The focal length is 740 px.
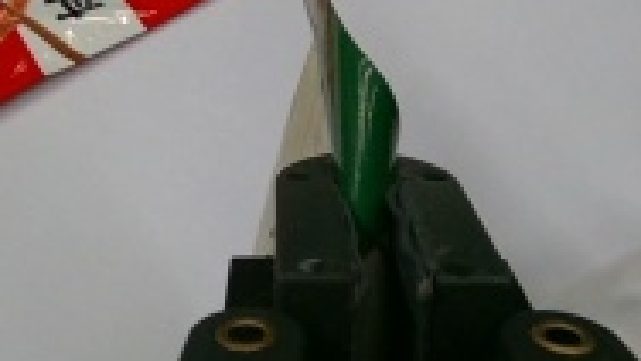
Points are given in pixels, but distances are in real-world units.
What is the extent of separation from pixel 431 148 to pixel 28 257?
0.648 ft

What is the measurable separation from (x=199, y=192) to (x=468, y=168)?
130 millimetres

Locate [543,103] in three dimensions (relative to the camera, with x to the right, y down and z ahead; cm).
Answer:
(11.3, -3.9, 38.2)

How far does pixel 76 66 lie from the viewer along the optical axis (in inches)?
15.04

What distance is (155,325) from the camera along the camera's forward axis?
0.323 meters

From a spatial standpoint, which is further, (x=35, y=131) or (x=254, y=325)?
(x=35, y=131)

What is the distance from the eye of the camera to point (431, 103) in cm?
37.9

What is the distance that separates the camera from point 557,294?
0.338 metres

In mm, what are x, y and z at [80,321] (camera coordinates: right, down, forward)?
(-106, 62, 322)

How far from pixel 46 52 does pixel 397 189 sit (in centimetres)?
32.2

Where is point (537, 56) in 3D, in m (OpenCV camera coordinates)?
(0.114, -0.066, 0.396)

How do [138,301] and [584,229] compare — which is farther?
[584,229]

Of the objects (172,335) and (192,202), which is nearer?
(172,335)

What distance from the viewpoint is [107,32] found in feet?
1.268

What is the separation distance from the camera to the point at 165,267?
33.5 centimetres

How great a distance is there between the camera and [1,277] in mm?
330

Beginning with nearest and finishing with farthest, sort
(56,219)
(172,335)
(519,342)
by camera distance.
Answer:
(519,342)
(172,335)
(56,219)

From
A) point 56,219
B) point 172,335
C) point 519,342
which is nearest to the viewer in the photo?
point 519,342

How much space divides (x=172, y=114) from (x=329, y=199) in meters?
0.288

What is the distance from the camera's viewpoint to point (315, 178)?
0.108 meters

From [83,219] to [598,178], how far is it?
0.810 ft

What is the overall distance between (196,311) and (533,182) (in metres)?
0.171

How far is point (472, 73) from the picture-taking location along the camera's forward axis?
1.276 ft
